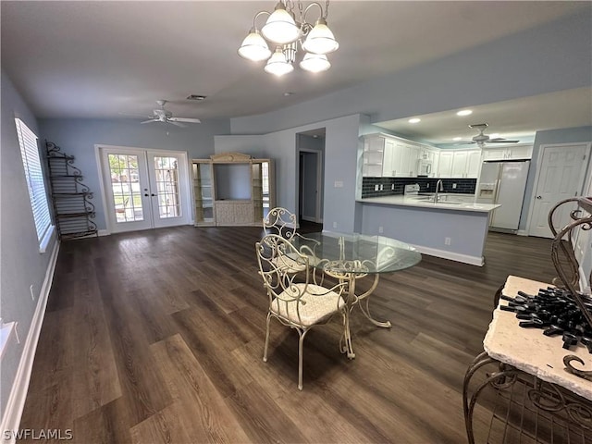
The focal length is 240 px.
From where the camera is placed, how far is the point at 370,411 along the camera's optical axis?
1387mm

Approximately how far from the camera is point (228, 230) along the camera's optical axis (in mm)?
5898

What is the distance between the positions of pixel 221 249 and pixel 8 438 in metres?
3.27

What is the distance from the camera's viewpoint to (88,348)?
188 cm

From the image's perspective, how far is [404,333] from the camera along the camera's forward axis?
6.77 feet

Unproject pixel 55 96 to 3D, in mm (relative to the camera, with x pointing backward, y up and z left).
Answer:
(-3787, 1955, 3745)

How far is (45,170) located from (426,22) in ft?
22.4

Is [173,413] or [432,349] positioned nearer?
[173,413]

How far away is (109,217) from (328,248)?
221 inches

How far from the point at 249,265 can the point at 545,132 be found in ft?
21.4

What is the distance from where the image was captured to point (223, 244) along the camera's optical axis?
4707 millimetres

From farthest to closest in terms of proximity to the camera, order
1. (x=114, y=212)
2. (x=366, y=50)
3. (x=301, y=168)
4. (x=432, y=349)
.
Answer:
(x=301, y=168)
(x=114, y=212)
(x=366, y=50)
(x=432, y=349)

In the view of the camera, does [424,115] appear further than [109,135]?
No

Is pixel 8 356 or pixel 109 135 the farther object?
pixel 109 135

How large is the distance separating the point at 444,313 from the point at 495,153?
5.83 m

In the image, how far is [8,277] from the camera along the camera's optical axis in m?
1.69

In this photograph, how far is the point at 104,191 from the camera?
5453 mm

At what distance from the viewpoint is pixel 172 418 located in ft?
4.41

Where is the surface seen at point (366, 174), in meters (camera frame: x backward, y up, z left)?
(-4.45, 0.87, -1.30)

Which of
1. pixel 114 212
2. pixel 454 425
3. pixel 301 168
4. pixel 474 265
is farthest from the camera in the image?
pixel 301 168

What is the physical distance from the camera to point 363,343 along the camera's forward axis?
195 centimetres

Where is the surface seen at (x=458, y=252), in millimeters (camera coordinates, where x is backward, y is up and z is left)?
(-3732, -476, -2496)

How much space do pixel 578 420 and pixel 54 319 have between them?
357 centimetres
